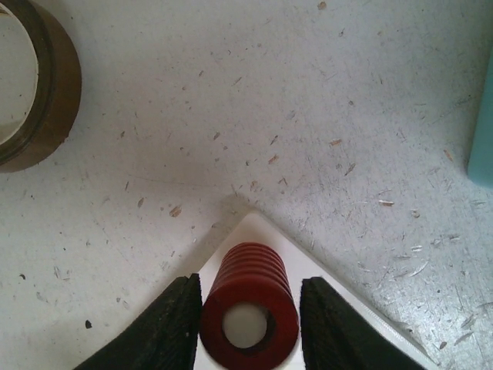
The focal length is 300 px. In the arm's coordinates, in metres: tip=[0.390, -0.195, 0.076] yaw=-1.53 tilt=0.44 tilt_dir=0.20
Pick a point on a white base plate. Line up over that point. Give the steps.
White base plate: at (254, 227)
Where the gripper would land: (253, 294)
Gap right in the picture ≈ -0.004 m
Gap up in the picture ≈ 0.013 m
Picture right, in the arm's axes = (cos(yaw), sin(yaw)) = (cos(-1.53), sin(-1.53)) = (0.041, -0.999)
Picture up, in the arm's axes = (-sin(yaw), cos(yaw)) = (0.999, 0.041)
Move = gap right · picture right + gap up · picture up = -0.004 · (0.041, -0.999) + 0.013 · (0.999, 0.041) = (0.013, 0.005) m
Goal = tip + move = (0.390, -0.195) + (0.013, 0.005) = (0.403, -0.190) m
Length of the move = √(0.013² + 0.005²) = 0.014 m
Lined up to begin with (within 0.02 m)? 0.014 < 0.02, so yes
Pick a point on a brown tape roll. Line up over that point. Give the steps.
Brown tape roll: at (45, 127)
Where the gripper would land: (253, 294)
Gap right in the picture ≈ -0.107 m
Gap up in the picture ≈ 0.065 m
Picture right, in the arm's axes = (cos(yaw), sin(yaw)) = (cos(-1.53), sin(-1.53)) = (0.041, -0.999)
Picture up, in the arm's axes = (-sin(yaw), cos(yaw)) = (0.999, 0.041)
Move = gap right · picture right + gap up · picture up = -0.107 · (0.041, -0.999) + 0.065 · (0.999, 0.041) = (0.061, 0.110) m
Goal = tip + move = (0.390, -0.195) + (0.061, 0.110) = (0.451, -0.085) m
Length of the move = √(0.061² + 0.110²) = 0.126 m
Lined up to begin with (within 0.02 m)? 0.126 ≥ 0.02, so no
